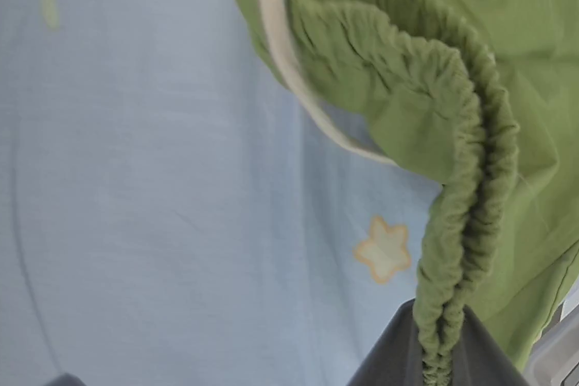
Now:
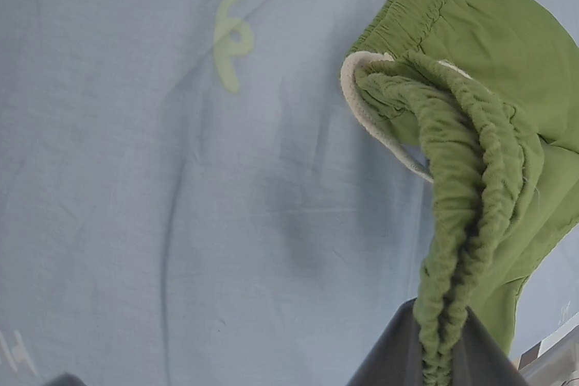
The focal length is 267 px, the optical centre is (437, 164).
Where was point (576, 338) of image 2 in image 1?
out of view
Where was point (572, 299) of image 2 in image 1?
out of view
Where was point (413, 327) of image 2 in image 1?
on the gripper
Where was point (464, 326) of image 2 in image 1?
on the gripper
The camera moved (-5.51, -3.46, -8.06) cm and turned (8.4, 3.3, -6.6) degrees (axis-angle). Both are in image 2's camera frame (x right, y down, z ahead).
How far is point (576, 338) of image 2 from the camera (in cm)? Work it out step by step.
In image 1: out of view, so can't triangulate
Depth by eye ≈ 43.2 cm
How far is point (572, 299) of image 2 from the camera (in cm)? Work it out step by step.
In image 1: out of view, so can't triangulate
Depth by eye ≈ 41.2 cm
